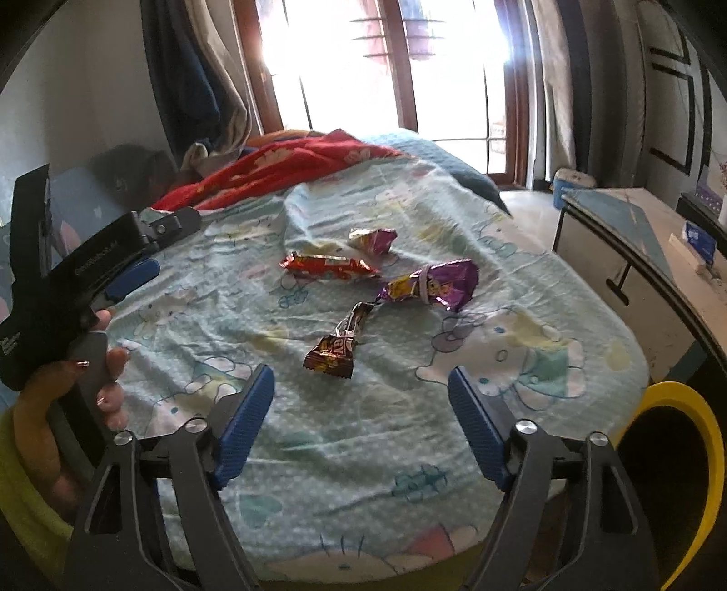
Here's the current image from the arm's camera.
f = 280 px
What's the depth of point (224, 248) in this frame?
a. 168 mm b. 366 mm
b
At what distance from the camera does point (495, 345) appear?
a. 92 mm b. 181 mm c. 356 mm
b
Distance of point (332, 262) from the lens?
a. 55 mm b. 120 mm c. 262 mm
c
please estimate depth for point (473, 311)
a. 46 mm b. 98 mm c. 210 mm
c
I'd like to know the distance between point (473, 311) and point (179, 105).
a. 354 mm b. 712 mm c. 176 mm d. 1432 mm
d
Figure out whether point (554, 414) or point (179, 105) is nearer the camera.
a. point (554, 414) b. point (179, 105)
a
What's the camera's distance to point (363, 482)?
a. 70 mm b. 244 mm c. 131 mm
c
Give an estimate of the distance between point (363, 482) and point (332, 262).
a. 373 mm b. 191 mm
b
